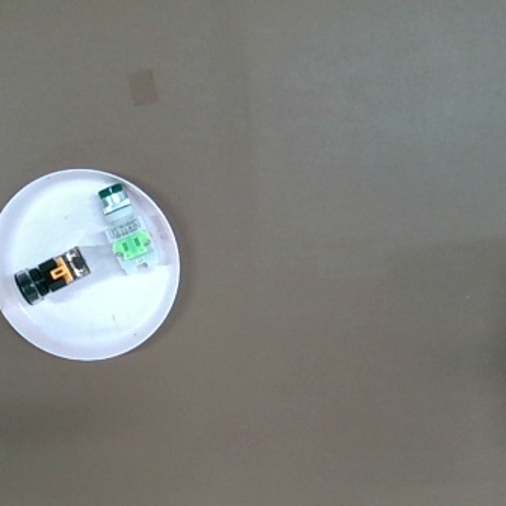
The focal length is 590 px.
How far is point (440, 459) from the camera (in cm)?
62.5
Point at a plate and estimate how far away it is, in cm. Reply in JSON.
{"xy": [101, 316], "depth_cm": 58.8}
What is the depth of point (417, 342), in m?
0.597
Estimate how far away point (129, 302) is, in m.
0.585
